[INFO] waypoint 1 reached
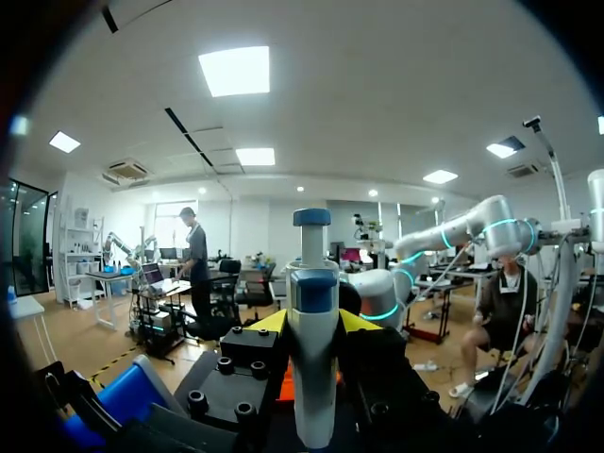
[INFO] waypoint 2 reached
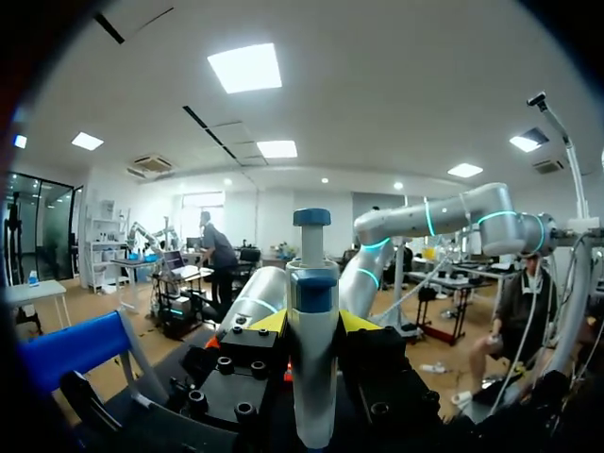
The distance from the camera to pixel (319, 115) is 2.14 m.
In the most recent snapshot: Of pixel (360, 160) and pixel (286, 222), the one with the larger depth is pixel (286, 222).
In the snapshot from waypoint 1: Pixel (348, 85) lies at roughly 1.47 m from the camera.
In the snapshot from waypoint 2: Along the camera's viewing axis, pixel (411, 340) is 1.94 m out.
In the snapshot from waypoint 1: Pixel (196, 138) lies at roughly 2.15 m from the camera.
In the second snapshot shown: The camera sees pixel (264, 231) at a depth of 5.30 m.
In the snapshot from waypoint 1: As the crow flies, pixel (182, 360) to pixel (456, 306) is 4.36 m.
